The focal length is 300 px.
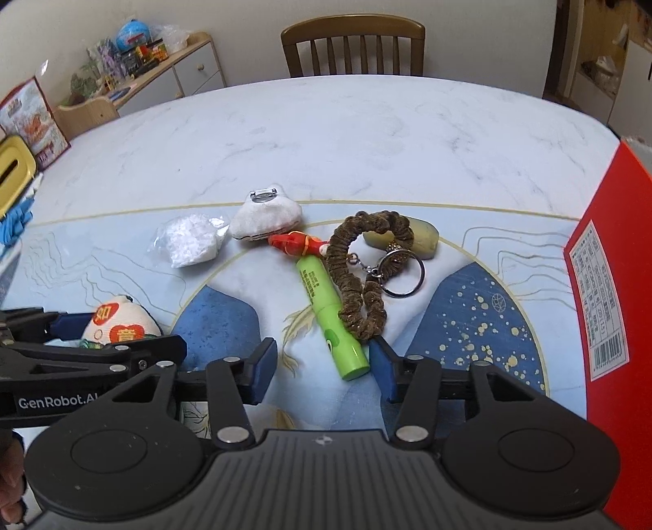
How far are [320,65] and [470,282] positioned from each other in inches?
39.12

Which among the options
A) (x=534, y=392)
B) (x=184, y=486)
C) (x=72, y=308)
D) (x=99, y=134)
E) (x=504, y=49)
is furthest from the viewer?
(x=504, y=49)

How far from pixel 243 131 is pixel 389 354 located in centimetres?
33.0

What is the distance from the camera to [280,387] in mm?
165

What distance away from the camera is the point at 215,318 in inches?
7.70

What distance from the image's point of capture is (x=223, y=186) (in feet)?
0.91

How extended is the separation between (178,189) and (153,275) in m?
0.11

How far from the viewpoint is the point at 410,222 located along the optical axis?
0.638 feet

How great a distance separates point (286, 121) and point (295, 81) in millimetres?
146

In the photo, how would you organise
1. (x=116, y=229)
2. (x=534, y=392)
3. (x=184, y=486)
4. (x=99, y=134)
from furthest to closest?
(x=99, y=134), (x=116, y=229), (x=534, y=392), (x=184, y=486)

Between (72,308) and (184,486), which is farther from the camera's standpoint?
(72,308)

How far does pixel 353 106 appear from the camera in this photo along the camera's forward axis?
34.1cm

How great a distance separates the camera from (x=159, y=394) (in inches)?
2.66

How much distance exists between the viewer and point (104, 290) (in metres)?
0.22

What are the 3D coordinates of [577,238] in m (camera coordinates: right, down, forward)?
(0.185, -0.025, 0.164)

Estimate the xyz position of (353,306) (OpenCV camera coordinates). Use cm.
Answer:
(1.6, 1.8, 16.2)

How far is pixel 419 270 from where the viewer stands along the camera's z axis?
0.645 ft

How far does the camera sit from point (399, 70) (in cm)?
83.5

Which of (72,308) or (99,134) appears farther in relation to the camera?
(99,134)

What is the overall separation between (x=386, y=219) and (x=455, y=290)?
6.6 cm

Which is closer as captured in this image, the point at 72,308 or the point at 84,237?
the point at 72,308

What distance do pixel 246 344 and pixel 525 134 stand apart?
372 millimetres

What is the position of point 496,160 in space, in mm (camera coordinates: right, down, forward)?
(173, -113, 256)
